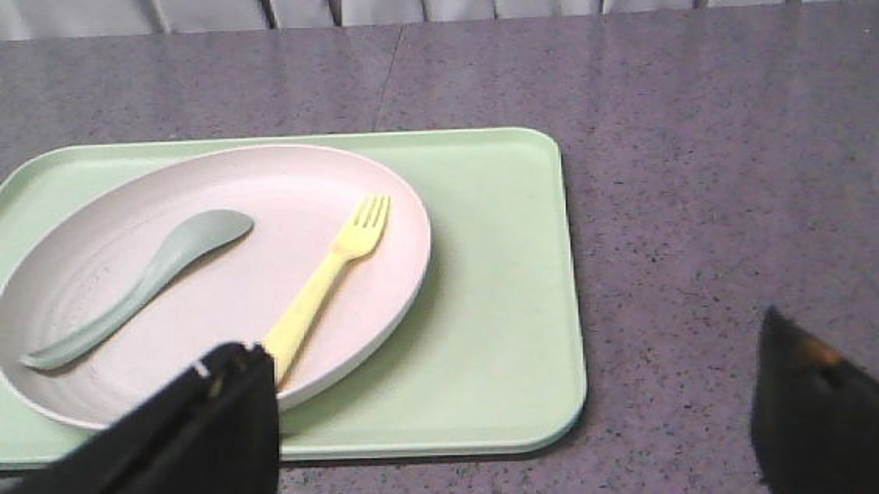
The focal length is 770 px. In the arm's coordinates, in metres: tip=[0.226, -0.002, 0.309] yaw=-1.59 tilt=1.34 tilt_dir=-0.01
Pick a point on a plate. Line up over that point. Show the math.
Plate: pixel (300, 190)
Going straight down, the gripper lands: below the image
Gap right in the image ≈ -0.144 m
Gap up in the image ≈ 0.329 m
Image right, in the arm's axes = (cos(yaw), sin(yaw)) = (cos(-1.59), sin(-1.59)) = (-0.019, -1.000)
Image up, in the arm's axes = (-sin(yaw), cos(yaw)) = (1.000, -0.019)
Move = gap right * image right + gap up * image up = -0.144 * (-0.019, -1.000) + 0.329 * (1.000, -0.019) = (0.332, 0.138) m
Goal = tip + move = (0.226, -0.002) + (0.332, 0.138) = (0.558, 0.136) m
Distance to move = sqrt(0.332^2 + 0.138^2) = 0.360 m
Lined up already (within 0.02 m)? 0.360 >= 0.02, so no
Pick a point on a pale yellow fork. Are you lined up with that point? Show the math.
Pale yellow fork: pixel (359, 239)
Going straight down, the gripper lands: below the image
Gap right in the image ≈ -0.099 m
Gap up in the image ≈ 0.279 m
Image right, in the arm's axes = (cos(yaw), sin(yaw)) = (cos(-1.59), sin(-1.59)) = (-0.019, -1.000)
Image up, in the arm's axes = (-sin(yaw), cos(yaw)) = (1.000, -0.019)
Move = gap right * image right + gap up * image up = -0.099 * (-0.019, -1.000) + 0.279 * (1.000, -0.019) = (0.281, 0.094) m
Goal = tip + move = (0.226, -0.002) + (0.281, 0.094) = (0.507, 0.092) m
Distance to move = sqrt(0.281^2 + 0.094^2) = 0.296 m
Lined up (within 0.02 m)? 0.296 >= 0.02, so no
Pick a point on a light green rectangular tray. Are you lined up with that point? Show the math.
Light green rectangular tray: pixel (479, 371)
Going straight down, the gripper lands: below the image
Gap right in the image ≈ -0.029 m
Gap up in the image ≈ 0.183 m
Image right, in the arm's axes = (cos(yaw), sin(yaw)) = (cos(-1.59), sin(-1.59)) = (-0.019, -1.000)
Image up, in the arm's axes = (-sin(yaw), cos(yaw)) = (1.000, -0.019)
Move = gap right * image right + gap up * image up = -0.029 * (-0.019, -1.000) + 0.183 * (1.000, -0.019) = (0.184, 0.026) m
Goal = tip + move = (0.226, -0.002) + (0.184, 0.026) = (0.410, 0.024) m
Distance to move = sqrt(0.184^2 + 0.026^2) = 0.186 m
Lined up (within 0.02 m)? 0.186 >= 0.02, so no
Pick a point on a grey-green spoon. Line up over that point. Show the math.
Grey-green spoon: pixel (212, 229)
Going straight down, the gripper lands: below the image
Gap right in the image ≈ -0.185 m
Gap up in the image ≈ 0.284 m
Image right, in the arm's axes = (cos(yaw), sin(yaw)) = (cos(-1.59), sin(-1.59)) = (-0.019, -1.000)
Image up, in the arm's axes = (-sin(yaw), cos(yaw)) = (1.000, -0.019)
Move = gap right * image right + gap up * image up = -0.185 * (-0.019, -1.000) + 0.284 * (1.000, -0.019) = (0.288, 0.180) m
Goal = tip + move = (0.226, -0.002) + (0.288, 0.180) = (0.514, 0.178) m
Distance to move = sqrt(0.288^2 + 0.180^2) = 0.340 m
Lined up already (within 0.02 m)? 0.340 >= 0.02, so no
